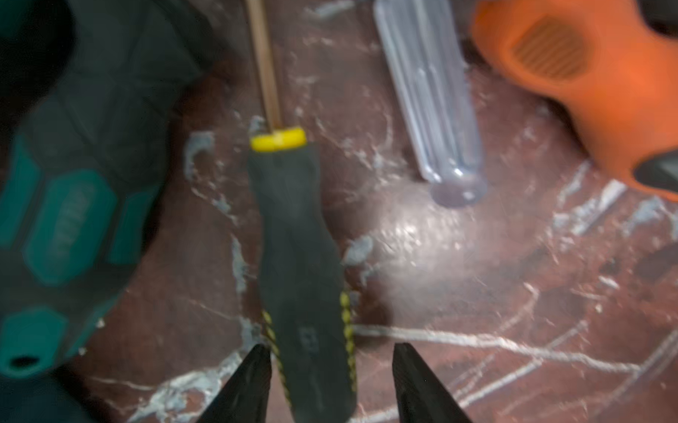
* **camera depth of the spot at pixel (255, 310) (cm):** 9.7
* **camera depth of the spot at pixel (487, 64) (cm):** 8.0
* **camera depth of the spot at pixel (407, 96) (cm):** 7.1
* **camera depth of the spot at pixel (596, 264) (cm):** 10.5
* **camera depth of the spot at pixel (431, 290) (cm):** 10.1
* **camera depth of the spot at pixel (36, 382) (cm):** 8.4
